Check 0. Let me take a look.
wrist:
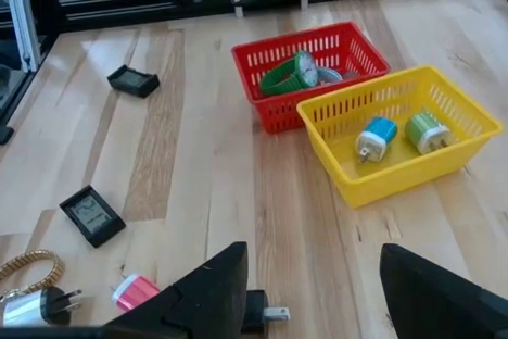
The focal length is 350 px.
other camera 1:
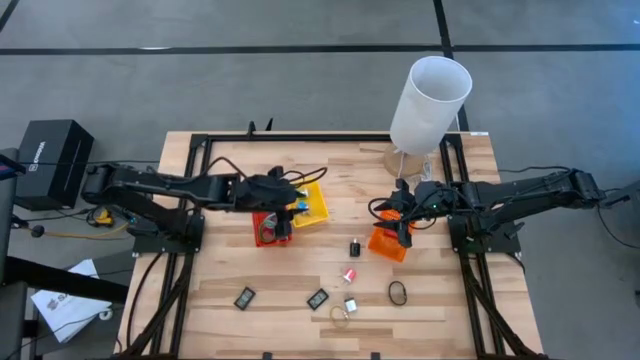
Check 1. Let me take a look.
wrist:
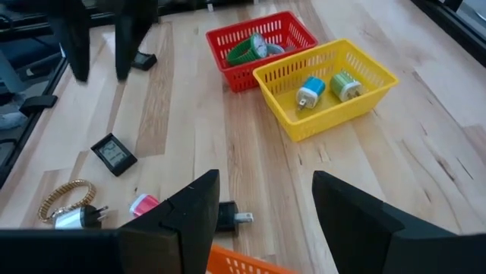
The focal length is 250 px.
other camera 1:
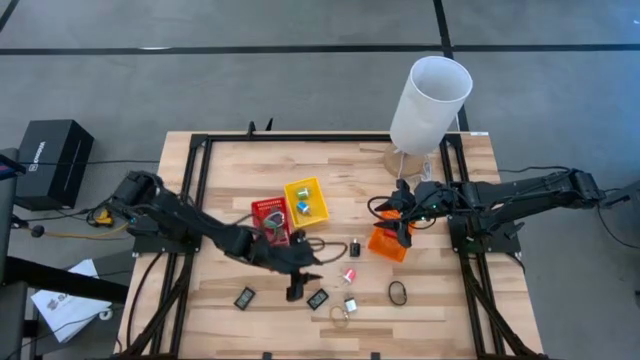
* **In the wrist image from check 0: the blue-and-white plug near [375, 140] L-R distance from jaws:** 8 centimetres to the right
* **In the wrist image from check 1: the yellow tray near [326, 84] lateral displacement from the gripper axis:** 12 centimetres to the right
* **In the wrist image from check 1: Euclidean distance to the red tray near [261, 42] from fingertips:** 35 centimetres
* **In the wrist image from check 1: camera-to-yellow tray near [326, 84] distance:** 38 centimetres
